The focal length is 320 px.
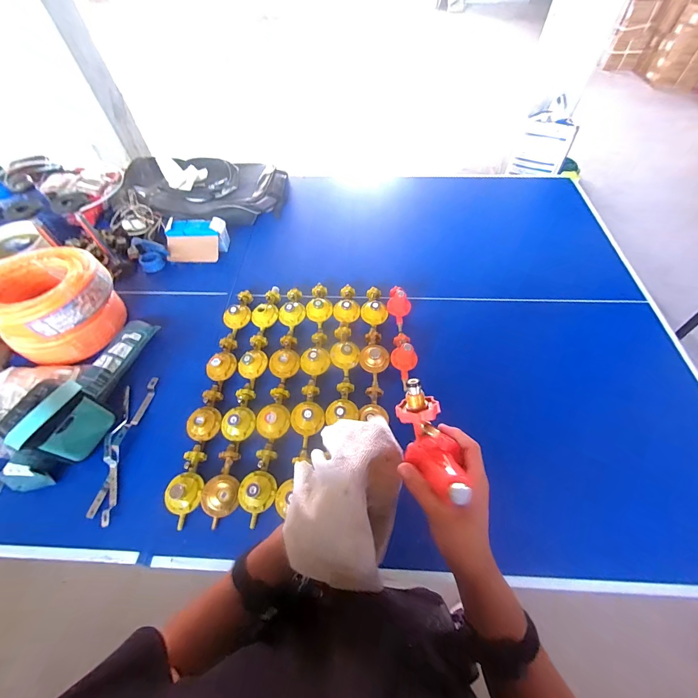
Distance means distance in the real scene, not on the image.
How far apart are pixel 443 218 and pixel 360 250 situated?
1.567ft

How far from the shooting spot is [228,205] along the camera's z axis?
1.289m

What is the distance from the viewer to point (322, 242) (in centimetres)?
124.6

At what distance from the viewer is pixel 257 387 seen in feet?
2.960

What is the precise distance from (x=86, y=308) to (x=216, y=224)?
492 mm

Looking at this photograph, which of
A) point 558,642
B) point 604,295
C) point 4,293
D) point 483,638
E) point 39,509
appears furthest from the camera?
point 558,642

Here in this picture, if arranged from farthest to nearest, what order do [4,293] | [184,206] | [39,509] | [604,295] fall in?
[184,206] > [604,295] > [4,293] > [39,509]

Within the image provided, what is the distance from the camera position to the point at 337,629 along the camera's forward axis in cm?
38.1

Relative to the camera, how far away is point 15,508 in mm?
732

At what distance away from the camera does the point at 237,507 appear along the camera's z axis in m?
0.721

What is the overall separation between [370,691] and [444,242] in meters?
1.283

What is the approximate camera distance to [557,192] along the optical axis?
1.437 metres

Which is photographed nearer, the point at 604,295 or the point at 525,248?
the point at 604,295

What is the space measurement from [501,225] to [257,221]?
1.067 meters

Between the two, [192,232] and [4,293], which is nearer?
[4,293]

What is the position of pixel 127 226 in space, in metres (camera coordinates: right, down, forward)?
(-0.840, -0.465, 1.225)

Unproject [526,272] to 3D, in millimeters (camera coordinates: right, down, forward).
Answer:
(660, -284, 1198)

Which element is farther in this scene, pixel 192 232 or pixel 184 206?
pixel 184 206

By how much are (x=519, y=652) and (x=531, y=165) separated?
2.755m

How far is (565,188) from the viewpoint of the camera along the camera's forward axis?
4.665ft

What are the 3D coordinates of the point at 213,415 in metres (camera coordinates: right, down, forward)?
(-0.342, 0.167, 0.815)

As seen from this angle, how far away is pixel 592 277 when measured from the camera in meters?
1.151

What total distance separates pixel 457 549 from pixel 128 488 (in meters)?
0.774
